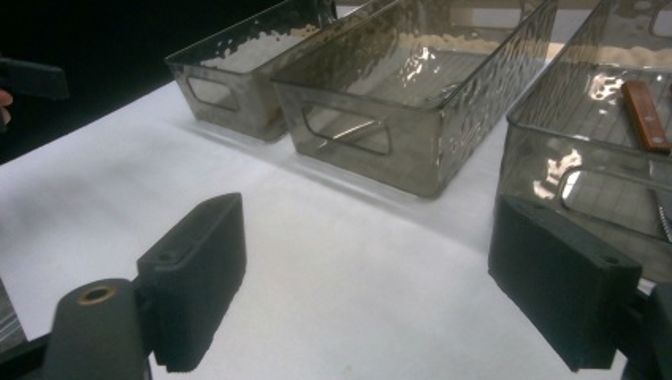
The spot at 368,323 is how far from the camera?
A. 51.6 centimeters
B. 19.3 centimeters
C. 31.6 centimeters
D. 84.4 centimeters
B
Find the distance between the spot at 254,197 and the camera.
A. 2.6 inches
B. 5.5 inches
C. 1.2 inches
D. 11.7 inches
D
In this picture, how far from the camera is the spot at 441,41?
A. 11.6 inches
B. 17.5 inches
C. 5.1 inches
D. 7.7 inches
B
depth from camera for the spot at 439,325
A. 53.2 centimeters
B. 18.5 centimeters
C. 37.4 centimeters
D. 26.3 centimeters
B
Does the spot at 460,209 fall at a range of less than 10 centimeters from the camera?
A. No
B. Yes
A
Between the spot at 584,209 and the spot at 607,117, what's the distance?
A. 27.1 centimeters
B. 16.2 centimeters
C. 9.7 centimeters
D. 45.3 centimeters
B
